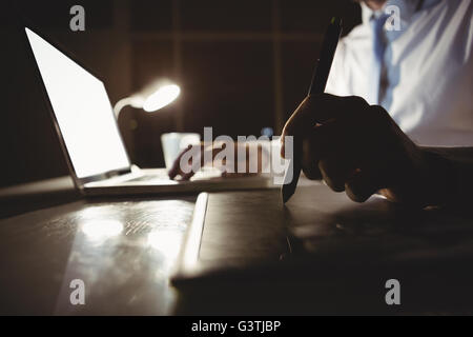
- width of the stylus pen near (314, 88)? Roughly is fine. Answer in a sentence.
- My estimate is 12 mm.
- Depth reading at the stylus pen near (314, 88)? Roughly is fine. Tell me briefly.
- About 274 mm.
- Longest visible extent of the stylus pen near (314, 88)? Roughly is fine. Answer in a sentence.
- That's around 151 mm.
